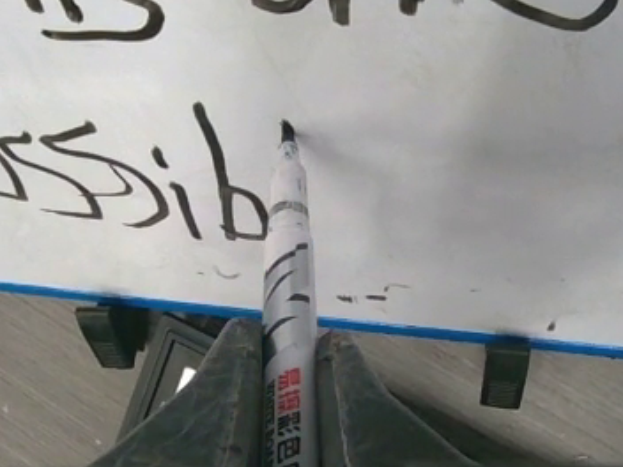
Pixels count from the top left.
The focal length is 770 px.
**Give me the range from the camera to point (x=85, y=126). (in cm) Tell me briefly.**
Depth: 19.5cm.

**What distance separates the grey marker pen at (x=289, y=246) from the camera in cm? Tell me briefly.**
Somewhere near 14.9cm.

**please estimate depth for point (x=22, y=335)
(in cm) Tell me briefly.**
Close to 31.9cm.

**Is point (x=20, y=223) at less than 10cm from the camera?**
no

